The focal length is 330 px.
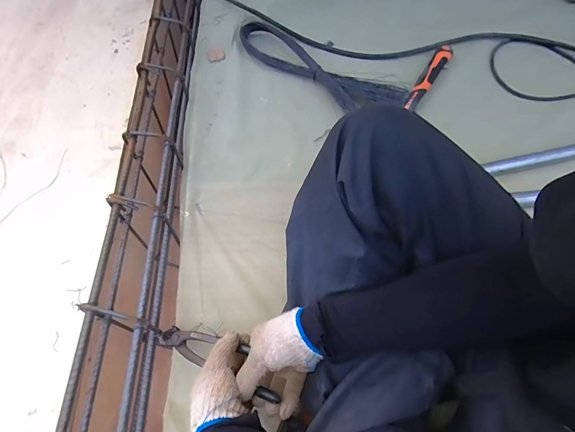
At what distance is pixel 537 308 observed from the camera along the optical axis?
34.3cm

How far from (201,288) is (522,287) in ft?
1.539

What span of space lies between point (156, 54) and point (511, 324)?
90.5cm

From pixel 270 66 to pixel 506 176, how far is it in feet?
1.847

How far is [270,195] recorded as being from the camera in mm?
656

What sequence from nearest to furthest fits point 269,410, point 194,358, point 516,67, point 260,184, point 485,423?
1. point 485,423
2. point 269,410
3. point 194,358
4. point 260,184
5. point 516,67

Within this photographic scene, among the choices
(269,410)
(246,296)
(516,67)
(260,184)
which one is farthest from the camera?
(516,67)

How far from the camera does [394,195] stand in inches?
15.23

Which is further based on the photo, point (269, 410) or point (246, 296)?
point (246, 296)

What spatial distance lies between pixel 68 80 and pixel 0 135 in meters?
0.195

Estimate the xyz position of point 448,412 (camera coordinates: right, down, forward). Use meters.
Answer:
(0.233, 0.285, 0.479)

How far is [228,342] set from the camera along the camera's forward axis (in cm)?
45.2

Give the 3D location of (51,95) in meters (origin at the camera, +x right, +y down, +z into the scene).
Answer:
(-0.561, -0.287, 0.786)

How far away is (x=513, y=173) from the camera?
670 mm

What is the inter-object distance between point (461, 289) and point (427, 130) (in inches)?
7.67

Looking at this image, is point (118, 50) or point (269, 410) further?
point (118, 50)

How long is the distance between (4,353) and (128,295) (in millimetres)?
207

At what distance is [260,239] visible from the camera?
2.048ft

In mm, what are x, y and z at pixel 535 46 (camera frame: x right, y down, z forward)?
(630, -430, 838)

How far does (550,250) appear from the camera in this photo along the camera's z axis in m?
0.287

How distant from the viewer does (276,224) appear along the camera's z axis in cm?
63.0

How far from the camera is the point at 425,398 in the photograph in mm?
400

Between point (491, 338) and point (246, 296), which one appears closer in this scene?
point (491, 338)
